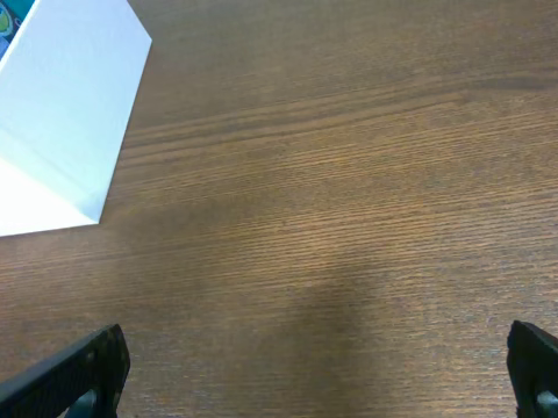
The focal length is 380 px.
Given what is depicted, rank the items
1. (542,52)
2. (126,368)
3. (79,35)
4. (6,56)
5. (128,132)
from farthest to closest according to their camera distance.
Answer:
(128,132), (79,35), (542,52), (6,56), (126,368)

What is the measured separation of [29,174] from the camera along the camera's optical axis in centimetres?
20.9

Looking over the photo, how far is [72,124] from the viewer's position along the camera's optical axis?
24.1cm

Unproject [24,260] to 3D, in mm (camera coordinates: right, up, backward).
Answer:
(-164, -34, -257)

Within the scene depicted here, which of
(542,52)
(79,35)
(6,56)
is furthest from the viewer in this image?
(79,35)

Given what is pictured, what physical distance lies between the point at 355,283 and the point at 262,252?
0.055 meters

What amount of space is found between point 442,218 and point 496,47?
0.137 m

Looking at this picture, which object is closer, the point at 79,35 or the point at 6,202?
the point at 6,202

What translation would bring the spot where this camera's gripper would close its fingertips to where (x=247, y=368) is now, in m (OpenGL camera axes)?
(-0.022, -0.042, -0.088)

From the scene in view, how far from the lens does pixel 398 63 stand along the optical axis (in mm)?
256

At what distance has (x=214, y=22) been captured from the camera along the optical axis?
34.0cm

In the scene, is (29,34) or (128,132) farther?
(128,132)

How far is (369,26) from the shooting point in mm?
284

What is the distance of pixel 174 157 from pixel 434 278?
18.6 centimetres

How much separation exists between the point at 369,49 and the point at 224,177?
0.463ft

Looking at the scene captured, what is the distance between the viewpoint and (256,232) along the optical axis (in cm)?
21.9

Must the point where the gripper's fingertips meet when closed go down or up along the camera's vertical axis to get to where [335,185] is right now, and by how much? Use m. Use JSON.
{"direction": "up", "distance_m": 0.048}

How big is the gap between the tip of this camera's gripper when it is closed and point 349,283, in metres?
0.098

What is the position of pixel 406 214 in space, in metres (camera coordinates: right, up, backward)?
(0.069, -0.003, -0.198)

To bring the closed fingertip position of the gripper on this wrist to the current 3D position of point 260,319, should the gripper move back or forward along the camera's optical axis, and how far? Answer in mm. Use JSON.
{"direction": "forward", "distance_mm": 98}

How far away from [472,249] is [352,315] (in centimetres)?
6.8

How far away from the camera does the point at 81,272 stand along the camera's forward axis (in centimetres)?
23.9

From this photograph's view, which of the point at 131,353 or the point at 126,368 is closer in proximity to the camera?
the point at 126,368

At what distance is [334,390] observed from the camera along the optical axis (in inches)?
6.55

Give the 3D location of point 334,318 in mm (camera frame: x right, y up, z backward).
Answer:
(27, -53, -182)

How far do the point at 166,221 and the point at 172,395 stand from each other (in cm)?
10.1

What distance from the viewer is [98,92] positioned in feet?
0.875
